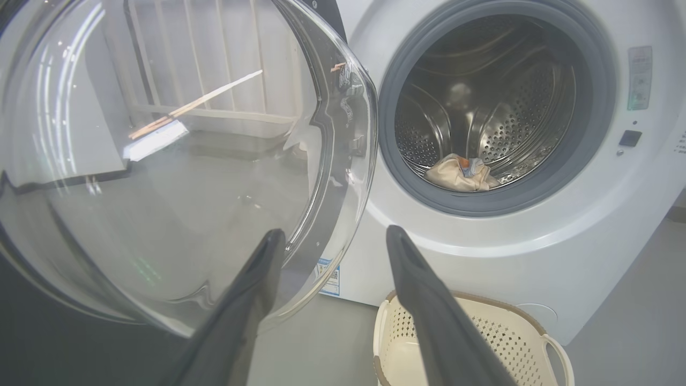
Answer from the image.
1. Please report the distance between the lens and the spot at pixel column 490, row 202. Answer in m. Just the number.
0.439
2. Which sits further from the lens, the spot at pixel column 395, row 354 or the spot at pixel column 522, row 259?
spot at pixel column 395, row 354
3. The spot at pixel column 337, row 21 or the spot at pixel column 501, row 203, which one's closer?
spot at pixel column 337, row 21
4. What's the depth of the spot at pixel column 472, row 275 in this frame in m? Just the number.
0.488
